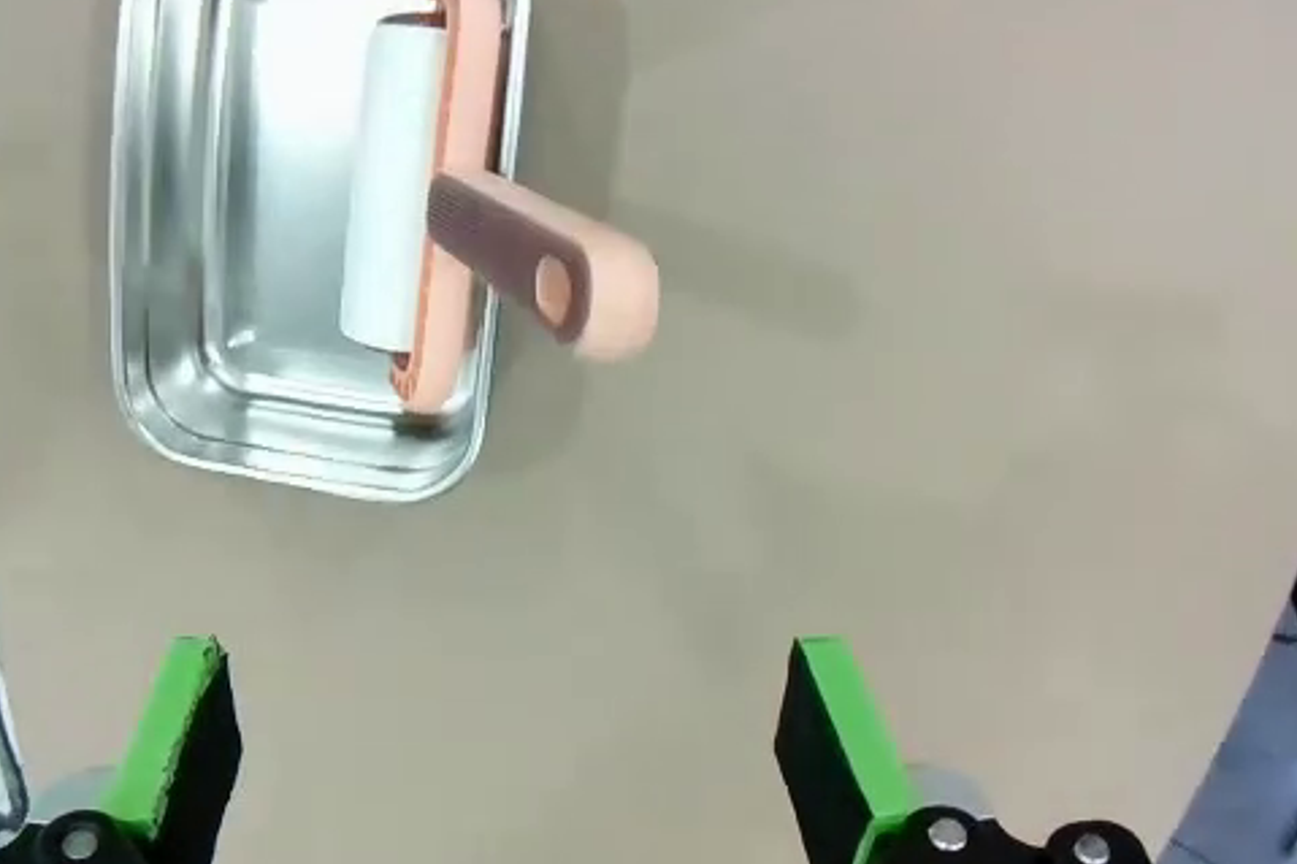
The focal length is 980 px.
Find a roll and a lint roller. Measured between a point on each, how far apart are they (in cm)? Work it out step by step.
Roll: pixel (404, 58), depth ≈ 27.4 cm
Lint roller: pixel (572, 272), depth ≈ 18.4 cm
Difference across the image ≈ 8.9 cm
Depth difference = 27.4 - 18.4 = 9.0 cm
Distance = √(difference across the image² + depth difference²) = √(8.9² + 9.0²) = 12.7 cm
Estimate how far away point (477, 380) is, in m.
0.294
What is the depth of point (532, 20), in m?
0.310
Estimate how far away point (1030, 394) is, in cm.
32.6
